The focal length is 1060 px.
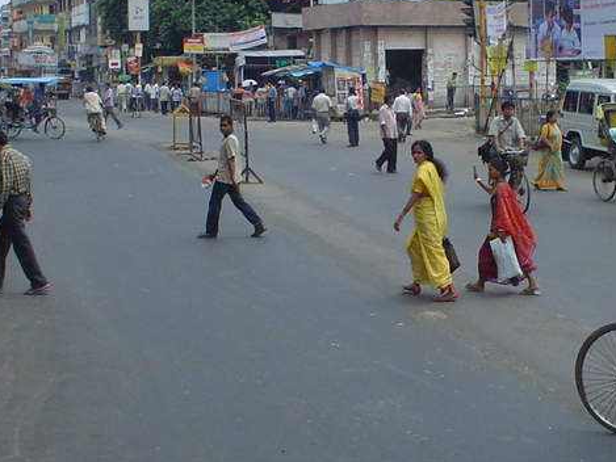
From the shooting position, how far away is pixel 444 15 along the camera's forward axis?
152 ft

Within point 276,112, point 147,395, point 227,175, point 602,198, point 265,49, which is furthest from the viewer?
point 265,49

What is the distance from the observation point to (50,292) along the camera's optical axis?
10812 millimetres

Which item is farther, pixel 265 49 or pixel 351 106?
pixel 265 49

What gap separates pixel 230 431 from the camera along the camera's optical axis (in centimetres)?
631

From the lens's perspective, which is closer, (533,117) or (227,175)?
(227,175)

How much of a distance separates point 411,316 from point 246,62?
154ft

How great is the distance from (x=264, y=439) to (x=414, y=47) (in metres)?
42.0

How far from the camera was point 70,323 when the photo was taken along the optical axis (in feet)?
30.8

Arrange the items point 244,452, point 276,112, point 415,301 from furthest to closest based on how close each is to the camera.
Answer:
point 276,112 → point 415,301 → point 244,452

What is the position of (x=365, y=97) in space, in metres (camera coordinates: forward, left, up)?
(43.95, -2.41, 5.56)

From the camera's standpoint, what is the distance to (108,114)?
4256 cm

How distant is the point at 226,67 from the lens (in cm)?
5852

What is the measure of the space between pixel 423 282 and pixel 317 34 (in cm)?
4336

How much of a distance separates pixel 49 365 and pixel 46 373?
23 centimetres

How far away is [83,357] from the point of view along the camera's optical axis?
8190 mm

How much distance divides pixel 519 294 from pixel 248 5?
50696 mm

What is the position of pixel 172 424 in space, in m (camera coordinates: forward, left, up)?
(6.48, 0.80, -1.14)

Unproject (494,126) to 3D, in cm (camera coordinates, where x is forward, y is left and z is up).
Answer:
(1893, -336, 188)

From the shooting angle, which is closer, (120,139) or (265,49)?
(120,139)

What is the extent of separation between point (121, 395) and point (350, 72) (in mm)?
36535

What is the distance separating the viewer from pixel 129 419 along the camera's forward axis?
21.7 feet

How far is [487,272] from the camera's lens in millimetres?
10326
